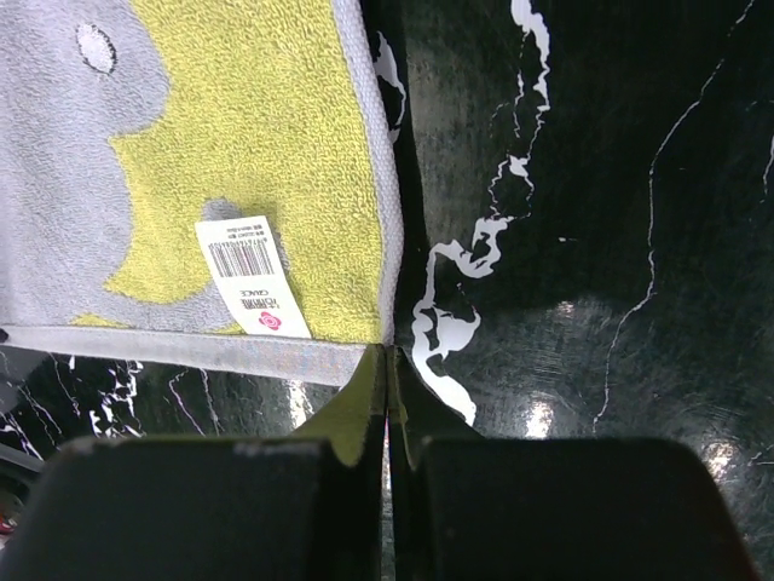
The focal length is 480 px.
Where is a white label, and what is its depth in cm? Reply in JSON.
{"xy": [237, 247], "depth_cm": 16.6}
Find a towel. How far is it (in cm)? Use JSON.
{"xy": [157, 118], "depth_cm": 15.5}
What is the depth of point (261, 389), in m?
0.217
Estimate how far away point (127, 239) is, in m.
0.188
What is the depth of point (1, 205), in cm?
20.6
